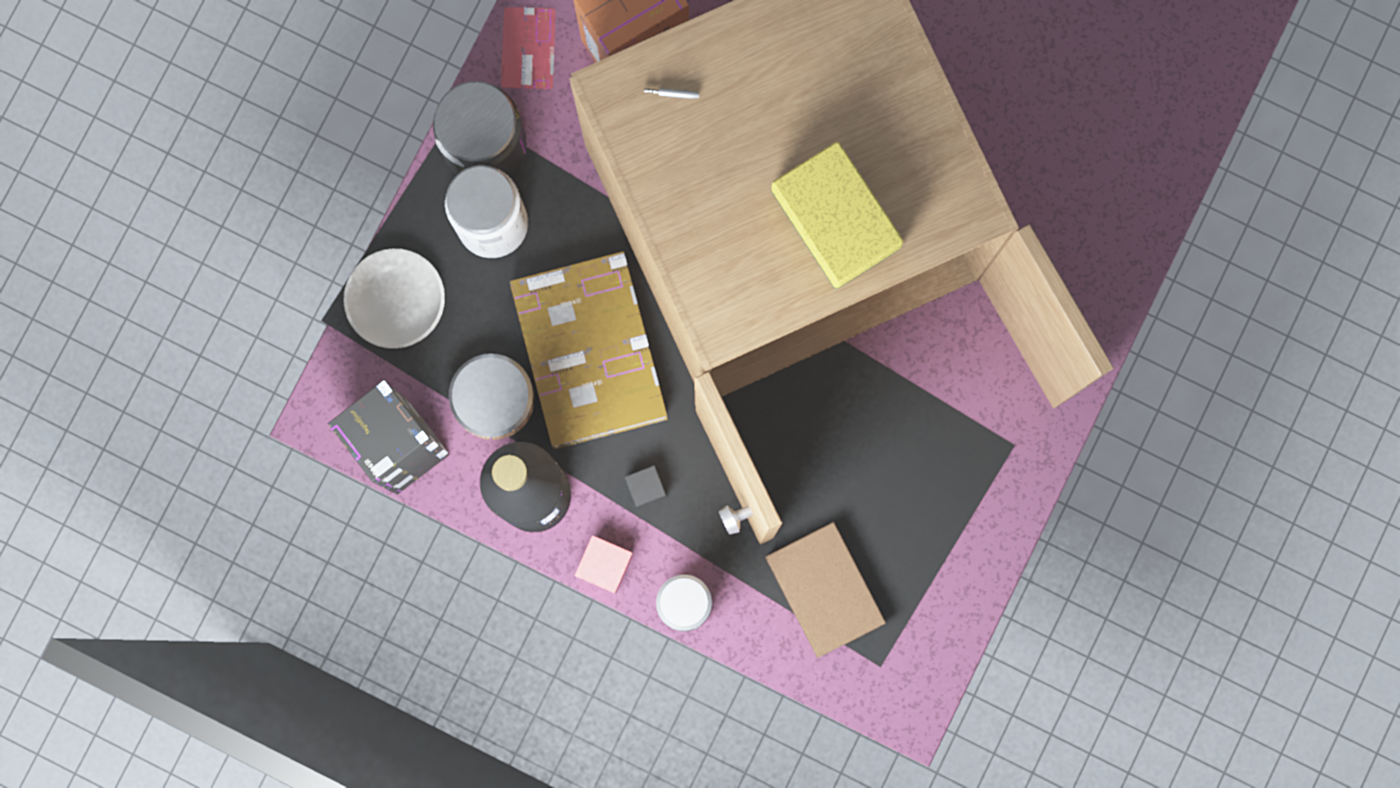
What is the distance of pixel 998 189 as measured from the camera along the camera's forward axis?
206.4cm

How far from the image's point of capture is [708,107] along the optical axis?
207.4cm

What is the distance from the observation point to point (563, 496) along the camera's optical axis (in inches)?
86.57

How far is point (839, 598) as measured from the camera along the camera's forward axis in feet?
7.47

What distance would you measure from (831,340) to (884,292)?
2.92 inches

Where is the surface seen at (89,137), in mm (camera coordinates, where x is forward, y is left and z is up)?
(3001, 809, 340)

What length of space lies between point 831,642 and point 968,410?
27.8 cm

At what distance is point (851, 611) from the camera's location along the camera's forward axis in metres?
2.27

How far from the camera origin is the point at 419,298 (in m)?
2.33

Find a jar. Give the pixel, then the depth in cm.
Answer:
(479,128), 225.4 cm

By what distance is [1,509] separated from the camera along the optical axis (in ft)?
9.66

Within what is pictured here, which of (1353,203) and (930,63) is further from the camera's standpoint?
(1353,203)

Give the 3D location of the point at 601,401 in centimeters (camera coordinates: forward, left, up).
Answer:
(229.6, 10.0, -0.8)

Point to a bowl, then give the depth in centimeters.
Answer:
(394, 298), 233.5 centimeters

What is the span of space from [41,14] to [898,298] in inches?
52.99

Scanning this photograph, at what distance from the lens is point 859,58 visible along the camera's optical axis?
207.8 cm

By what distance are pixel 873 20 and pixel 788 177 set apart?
0.18m

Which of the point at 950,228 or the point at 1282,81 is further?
the point at 1282,81

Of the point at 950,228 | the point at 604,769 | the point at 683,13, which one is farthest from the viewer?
the point at 604,769
